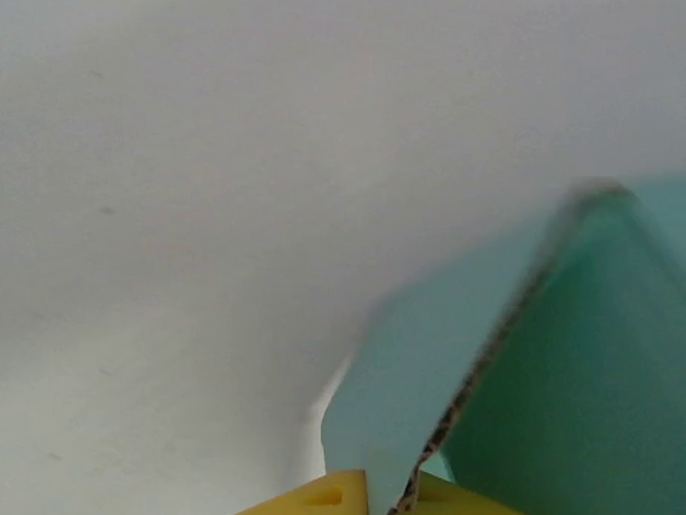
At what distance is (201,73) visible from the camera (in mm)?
153

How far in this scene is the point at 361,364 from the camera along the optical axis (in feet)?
0.525

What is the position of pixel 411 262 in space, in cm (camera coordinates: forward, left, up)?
(16.8, -2.0, -0.2)

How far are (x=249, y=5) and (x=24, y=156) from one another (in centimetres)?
6.9

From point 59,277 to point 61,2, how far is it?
6.7 centimetres

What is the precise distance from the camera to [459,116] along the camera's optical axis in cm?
17.2

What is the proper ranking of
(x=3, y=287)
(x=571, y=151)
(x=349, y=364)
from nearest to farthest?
(x=3, y=287), (x=349, y=364), (x=571, y=151)

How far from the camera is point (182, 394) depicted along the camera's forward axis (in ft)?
0.494

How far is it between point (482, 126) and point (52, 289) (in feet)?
0.415

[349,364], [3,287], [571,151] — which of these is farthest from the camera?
[571,151]

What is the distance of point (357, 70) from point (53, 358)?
0.110m

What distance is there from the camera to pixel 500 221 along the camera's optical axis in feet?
0.577

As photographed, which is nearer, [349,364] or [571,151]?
[349,364]

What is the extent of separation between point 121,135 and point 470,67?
100 mm

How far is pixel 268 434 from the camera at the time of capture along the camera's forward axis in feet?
0.513

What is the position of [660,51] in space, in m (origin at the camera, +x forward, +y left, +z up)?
(0.193, -0.106, 0.068)

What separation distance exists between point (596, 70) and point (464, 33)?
0.155 feet

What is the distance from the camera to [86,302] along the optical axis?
145 mm

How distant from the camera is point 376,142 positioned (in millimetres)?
165

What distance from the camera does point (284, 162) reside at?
0.158 m

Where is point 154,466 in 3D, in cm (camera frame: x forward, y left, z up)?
(14.8, 4.9, -5.4)

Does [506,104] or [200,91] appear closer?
[200,91]

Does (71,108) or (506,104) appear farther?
(506,104)
